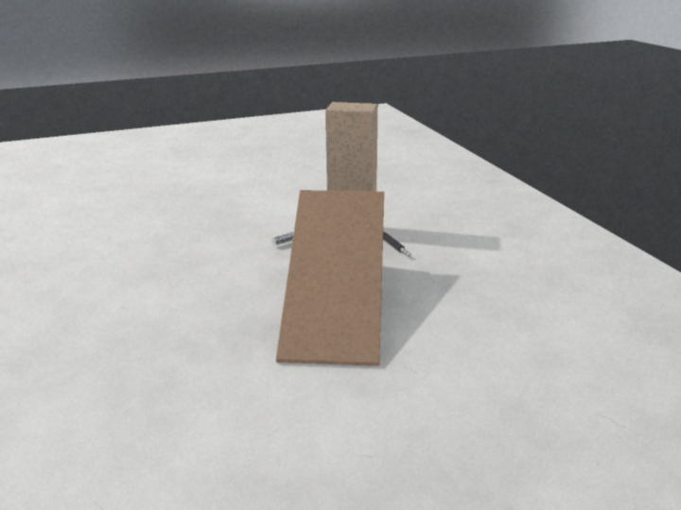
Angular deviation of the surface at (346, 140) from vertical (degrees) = 0 deg
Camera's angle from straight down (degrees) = 63 deg
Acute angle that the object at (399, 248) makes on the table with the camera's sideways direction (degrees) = 64 deg
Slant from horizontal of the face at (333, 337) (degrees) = 24 deg
